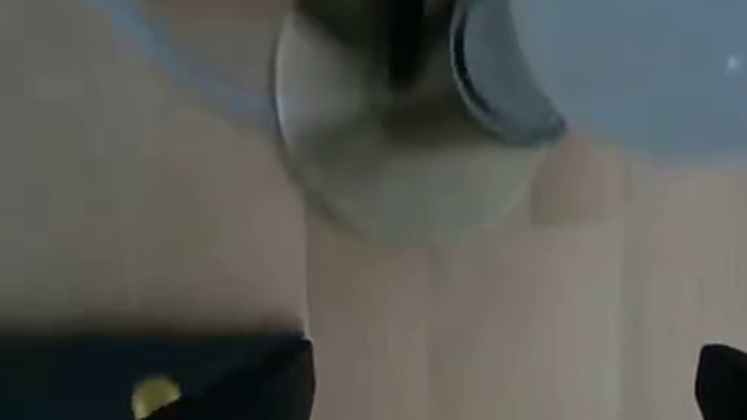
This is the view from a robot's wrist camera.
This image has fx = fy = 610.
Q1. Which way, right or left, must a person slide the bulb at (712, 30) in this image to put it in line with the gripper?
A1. Left

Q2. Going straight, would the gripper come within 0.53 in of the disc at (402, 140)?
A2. No

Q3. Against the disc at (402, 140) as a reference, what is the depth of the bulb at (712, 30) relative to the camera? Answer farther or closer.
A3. Closer

